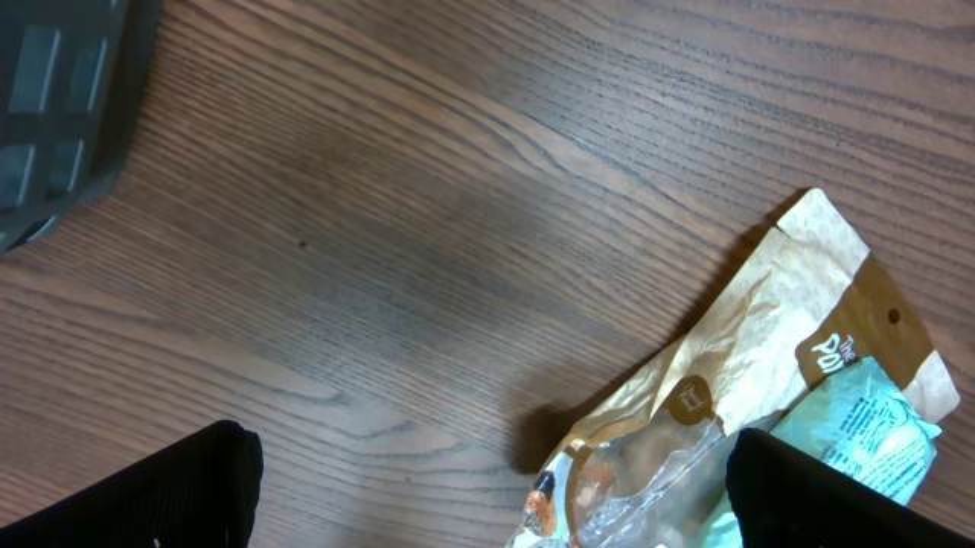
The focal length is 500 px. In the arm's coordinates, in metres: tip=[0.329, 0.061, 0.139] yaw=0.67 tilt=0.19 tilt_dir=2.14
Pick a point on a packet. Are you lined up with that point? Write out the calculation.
Packet: at (811, 311)
Going straight down, the gripper lands at: (480, 265)
Gap right in the picture ≈ 0.150 m
Gap up in the picture ≈ -0.014 m
Picture right, in the arm's axes = (cos(yaw), sin(yaw)) = (cos(0.67), sin(0.67)) = (0.784, 0.621)
Picture up, in the arm's axes = (-sin(yaw), cos(yaw)) = (-0.621, 0.784)
Move = gap right × picture right + gap up × picture up = 0.150 × (0.784, 0.621) + (-0.014) × (-0.621, 0.784) = (0.126, 0.082) m
New position = tip + move = (0.329, 0.061) + (0.126, 0.082) = (0.455, 0.143) m
Distance to move = √(0.126² + 0.082²) = 0.150 m
Lined up (within 0.02 m)? 0.150 ≥ 0.02, so no
